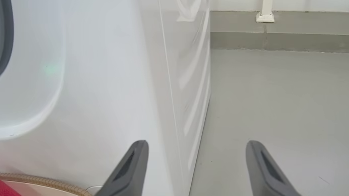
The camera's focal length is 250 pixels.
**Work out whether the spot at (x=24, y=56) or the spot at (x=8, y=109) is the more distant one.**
spot at (x=8, y=109)

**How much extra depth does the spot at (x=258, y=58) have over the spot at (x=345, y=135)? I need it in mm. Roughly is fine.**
367

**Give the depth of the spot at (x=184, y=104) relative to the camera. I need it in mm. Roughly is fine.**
387

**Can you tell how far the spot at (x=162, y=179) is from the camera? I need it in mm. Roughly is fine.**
338

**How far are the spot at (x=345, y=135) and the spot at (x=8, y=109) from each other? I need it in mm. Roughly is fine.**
708

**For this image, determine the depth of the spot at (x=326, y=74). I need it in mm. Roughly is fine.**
830

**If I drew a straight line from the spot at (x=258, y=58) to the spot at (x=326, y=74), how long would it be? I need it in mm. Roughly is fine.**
248

